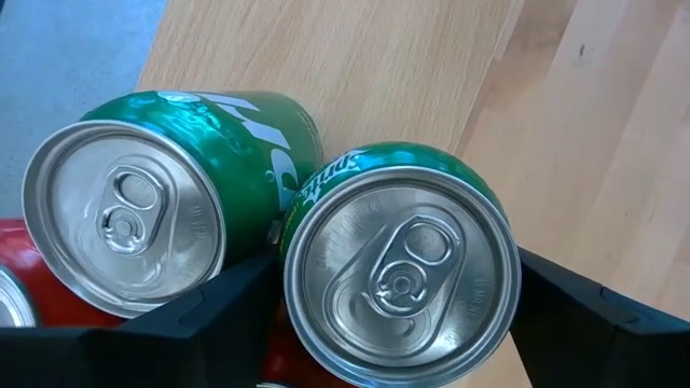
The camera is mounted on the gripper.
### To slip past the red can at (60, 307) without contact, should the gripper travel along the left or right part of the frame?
Right

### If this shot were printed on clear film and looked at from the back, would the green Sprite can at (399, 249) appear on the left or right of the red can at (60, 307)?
Left

